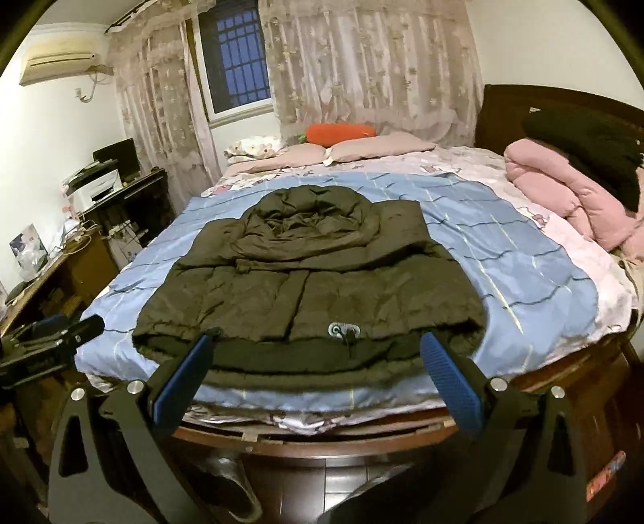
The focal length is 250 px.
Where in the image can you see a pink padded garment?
(572, 202)

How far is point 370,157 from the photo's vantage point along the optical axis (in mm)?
1382

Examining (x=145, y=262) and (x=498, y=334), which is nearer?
(x=498, y=334)

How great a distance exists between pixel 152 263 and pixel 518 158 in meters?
1.451

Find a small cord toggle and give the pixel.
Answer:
(343, 331)

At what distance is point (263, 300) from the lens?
0.412 m

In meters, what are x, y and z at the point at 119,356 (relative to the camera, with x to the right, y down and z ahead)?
(-0.403, 0.189, 0.354)

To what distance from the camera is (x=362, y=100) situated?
1.530m

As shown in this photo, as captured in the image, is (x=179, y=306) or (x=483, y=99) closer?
(x=179, y=306)

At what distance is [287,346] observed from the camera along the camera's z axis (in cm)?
33.2

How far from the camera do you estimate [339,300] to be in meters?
0.380

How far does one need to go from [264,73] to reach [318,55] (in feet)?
1.569

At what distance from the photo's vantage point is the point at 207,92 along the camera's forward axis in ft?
5.176

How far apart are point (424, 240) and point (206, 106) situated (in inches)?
82.38

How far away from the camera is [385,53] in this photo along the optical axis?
4.226ft

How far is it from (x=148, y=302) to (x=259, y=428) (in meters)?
0.345

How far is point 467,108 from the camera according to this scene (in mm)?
1438

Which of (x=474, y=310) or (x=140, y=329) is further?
(x=140, y=329)

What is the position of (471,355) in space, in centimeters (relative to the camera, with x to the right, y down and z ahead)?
(21.0, 12.7, 27.5)
